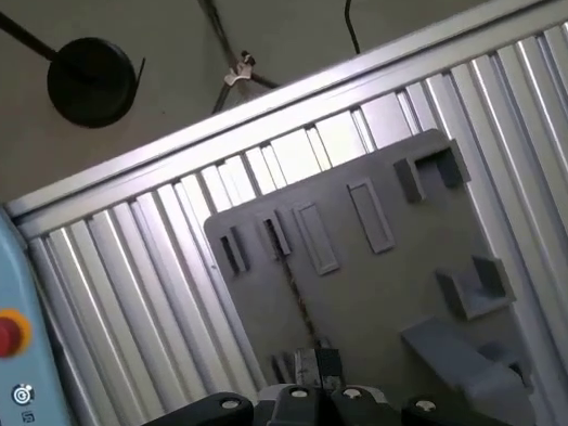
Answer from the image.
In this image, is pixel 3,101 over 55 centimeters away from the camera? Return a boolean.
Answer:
True
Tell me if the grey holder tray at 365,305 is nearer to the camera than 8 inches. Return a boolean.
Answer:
False
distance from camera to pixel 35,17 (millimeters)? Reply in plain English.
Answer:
The depth of pixel 35,17 is 1182 millimeters.
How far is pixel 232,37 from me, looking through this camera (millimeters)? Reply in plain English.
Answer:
The camera sees pixel 232,37 at a depth of 1162 millimeters.
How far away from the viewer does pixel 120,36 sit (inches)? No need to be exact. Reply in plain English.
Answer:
Relative to the camera, pixel 120,36 sits at a depth of 46 inches.
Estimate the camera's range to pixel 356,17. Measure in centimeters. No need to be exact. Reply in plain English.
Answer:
The z-distance from the camera to pixel 356,17 is 115 centimeters.
